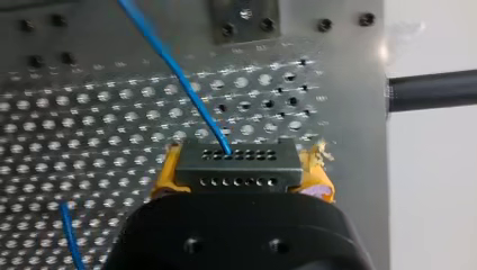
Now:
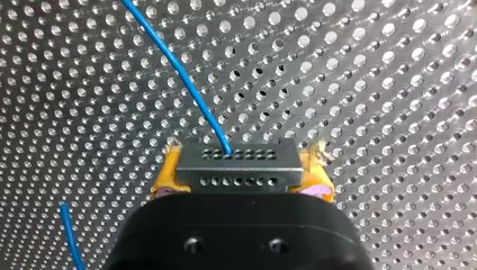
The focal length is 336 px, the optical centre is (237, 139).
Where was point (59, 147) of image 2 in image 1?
out of view
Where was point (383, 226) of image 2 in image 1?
out of view
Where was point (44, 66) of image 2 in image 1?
out of view
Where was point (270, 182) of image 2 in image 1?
moved
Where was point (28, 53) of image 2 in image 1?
out of view
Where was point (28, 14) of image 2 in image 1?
out of view
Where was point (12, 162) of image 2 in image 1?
out of view
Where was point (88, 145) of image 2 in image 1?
out of view
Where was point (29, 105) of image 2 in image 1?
out of view
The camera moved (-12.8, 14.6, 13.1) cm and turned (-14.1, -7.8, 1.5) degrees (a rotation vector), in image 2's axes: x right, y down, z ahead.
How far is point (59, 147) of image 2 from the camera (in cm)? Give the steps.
In image 1: out of view, so can't triangulate
Depth by eye: about 38.5 cm
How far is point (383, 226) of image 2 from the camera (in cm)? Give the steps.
In image 1: out of view, so can't triangulate
Depth by eye: about 32.7 cm
